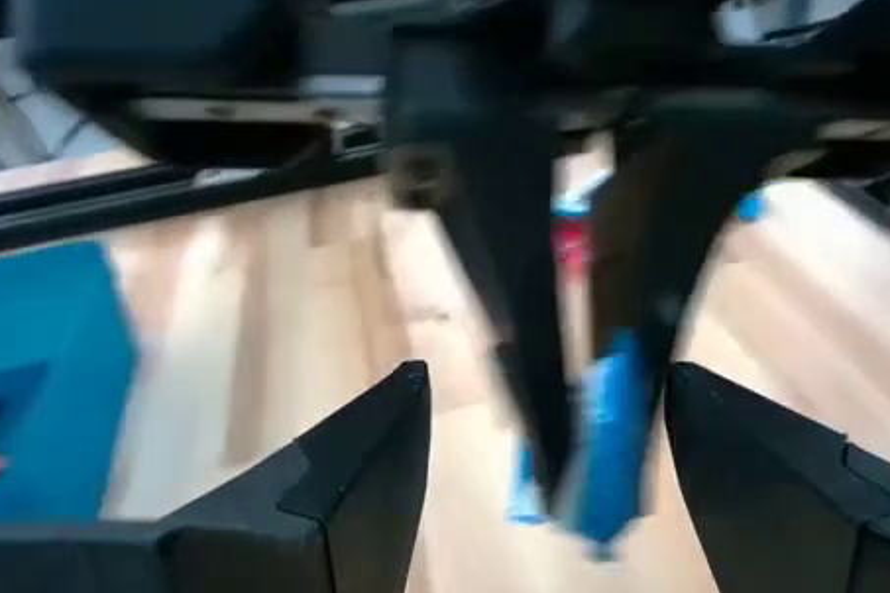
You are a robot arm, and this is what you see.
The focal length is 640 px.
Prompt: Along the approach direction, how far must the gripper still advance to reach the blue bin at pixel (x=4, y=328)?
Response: approximately 233mm

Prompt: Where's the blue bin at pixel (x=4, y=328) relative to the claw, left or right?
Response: left

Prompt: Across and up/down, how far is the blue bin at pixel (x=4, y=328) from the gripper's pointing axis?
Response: left by 292mm / down by 97mm

